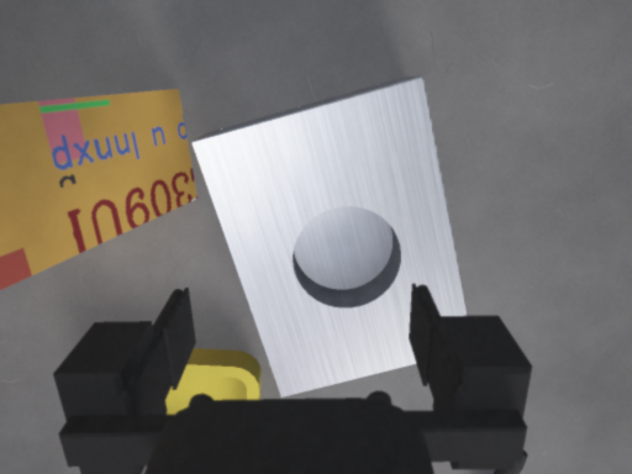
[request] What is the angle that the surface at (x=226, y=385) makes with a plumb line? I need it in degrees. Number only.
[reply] 90
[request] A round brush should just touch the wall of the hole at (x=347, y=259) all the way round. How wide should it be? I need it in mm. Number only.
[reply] 40
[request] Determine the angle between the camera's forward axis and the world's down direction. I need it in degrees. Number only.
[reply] 18
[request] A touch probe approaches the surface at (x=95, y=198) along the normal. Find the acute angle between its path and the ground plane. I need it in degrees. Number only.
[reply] 21
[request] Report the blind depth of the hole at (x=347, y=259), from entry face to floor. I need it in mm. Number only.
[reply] 17
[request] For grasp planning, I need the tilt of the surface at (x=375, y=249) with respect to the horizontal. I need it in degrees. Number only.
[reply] 0
